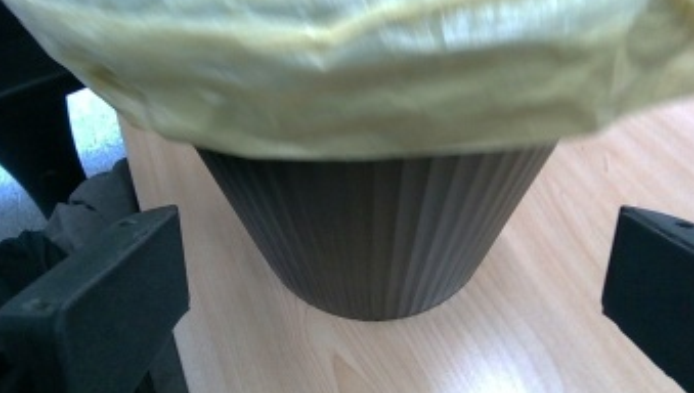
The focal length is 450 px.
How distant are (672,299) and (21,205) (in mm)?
1417

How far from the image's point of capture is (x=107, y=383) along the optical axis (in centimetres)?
6.5

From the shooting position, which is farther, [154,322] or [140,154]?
[140,154]

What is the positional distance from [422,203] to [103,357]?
13.4cm

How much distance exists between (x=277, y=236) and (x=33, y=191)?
0.441m

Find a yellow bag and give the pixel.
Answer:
(371, 64)

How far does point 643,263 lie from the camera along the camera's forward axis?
77mm

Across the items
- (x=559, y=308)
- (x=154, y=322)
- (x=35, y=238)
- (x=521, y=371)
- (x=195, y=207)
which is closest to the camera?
(x=154, y=322)

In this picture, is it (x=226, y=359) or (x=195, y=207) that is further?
(x=195, y=207)

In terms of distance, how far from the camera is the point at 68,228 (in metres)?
0.436

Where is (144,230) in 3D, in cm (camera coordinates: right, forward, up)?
(-3.4, 7.6, -0.6)

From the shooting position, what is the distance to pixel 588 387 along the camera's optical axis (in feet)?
0.967

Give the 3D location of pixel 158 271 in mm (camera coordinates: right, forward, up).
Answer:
(-33, 78, -13)

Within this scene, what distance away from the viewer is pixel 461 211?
0.630ft

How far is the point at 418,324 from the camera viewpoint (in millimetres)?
325

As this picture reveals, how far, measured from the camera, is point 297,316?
332 millimetres

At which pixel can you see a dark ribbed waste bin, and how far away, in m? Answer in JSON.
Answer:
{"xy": [377, 230], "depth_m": 0.197}

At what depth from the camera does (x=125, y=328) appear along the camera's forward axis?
0.227ft
